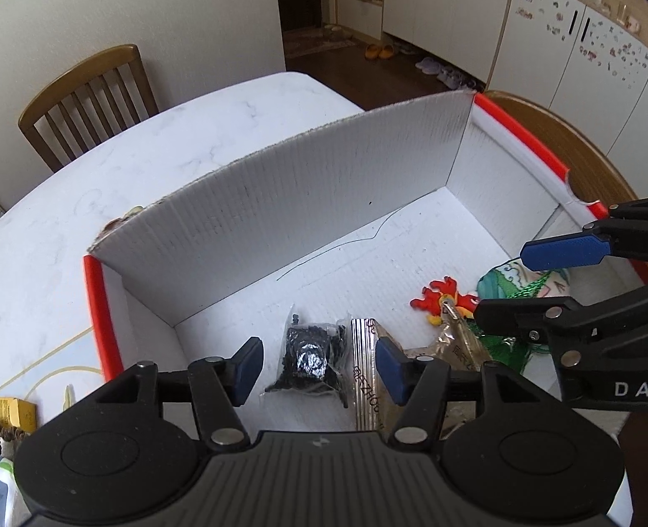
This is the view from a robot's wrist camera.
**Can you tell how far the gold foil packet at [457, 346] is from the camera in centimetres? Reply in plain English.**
Around 17.0 cm.

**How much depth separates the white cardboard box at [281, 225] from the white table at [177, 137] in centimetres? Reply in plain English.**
The white table at [177, 137] is 13.8 cm farther back.

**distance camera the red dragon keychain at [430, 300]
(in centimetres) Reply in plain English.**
I'd say 21.3 cm.

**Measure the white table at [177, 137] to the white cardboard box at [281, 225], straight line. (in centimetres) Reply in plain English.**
About 24.8 cm, straight-line.

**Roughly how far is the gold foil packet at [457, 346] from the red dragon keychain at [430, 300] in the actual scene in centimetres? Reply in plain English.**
About 4.9 cm, straight-line.

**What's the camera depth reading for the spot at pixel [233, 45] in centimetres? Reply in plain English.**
About 90.1 cm from the camera.

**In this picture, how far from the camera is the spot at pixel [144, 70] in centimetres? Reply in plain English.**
Estimated at 78.2 cm.

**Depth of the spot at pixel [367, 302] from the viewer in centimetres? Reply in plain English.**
About 22.7 cm.

